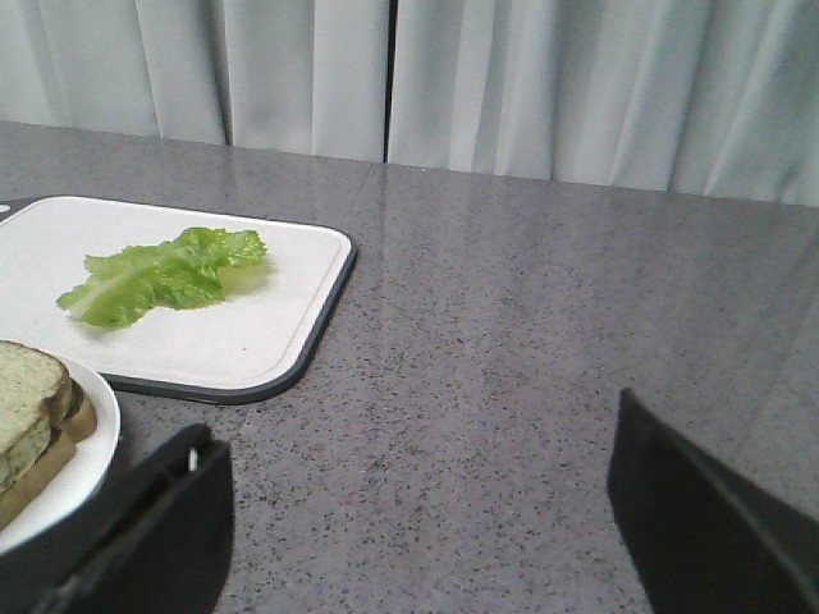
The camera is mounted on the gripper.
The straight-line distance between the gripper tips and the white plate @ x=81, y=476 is 27.1 centimetres.
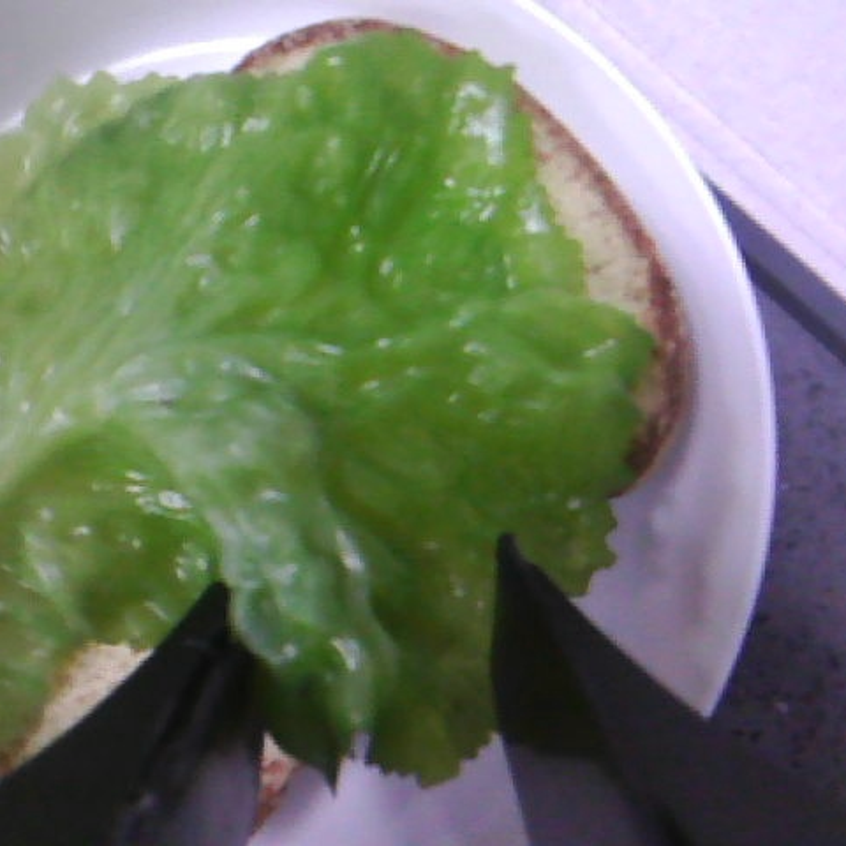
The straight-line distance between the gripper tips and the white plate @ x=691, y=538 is 6.1 centimetres.
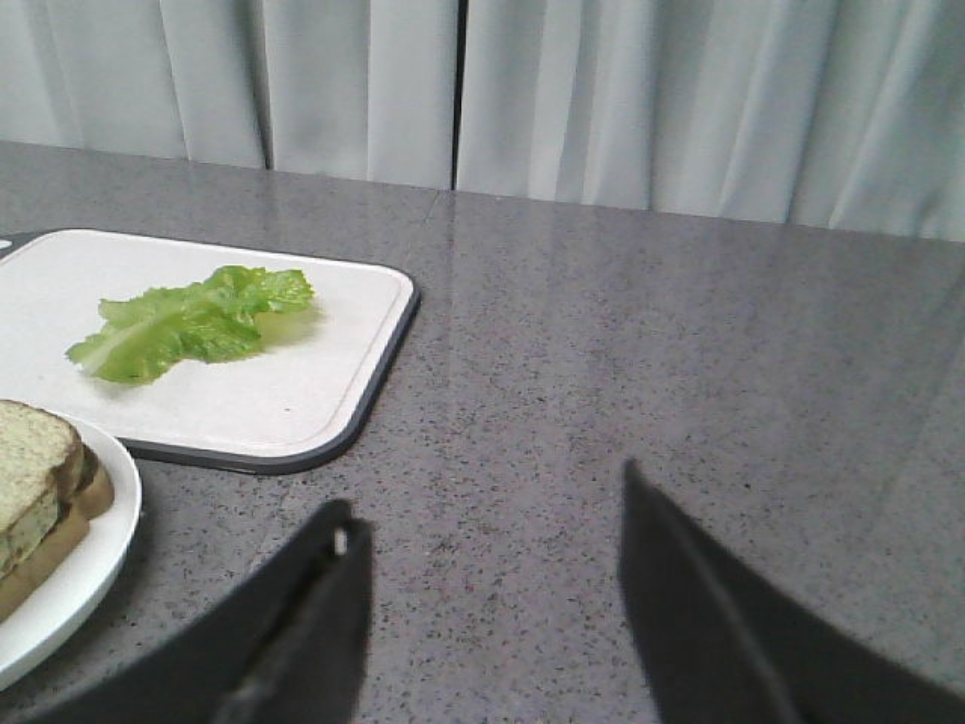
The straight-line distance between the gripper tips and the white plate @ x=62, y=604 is 25.9 centimetres.
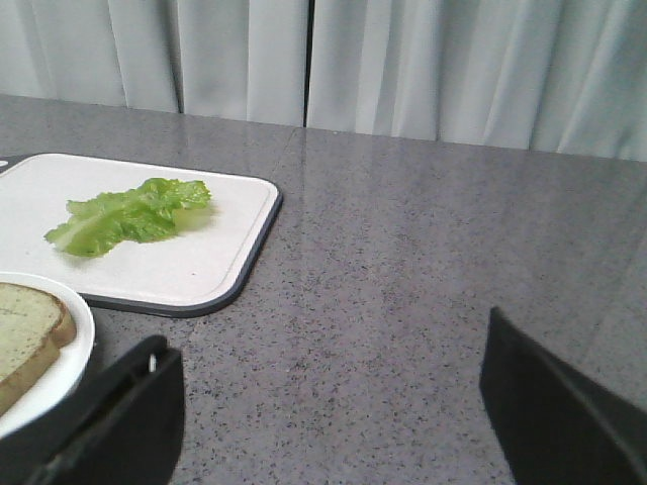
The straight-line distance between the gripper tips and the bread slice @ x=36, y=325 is 29.0 centimetres.
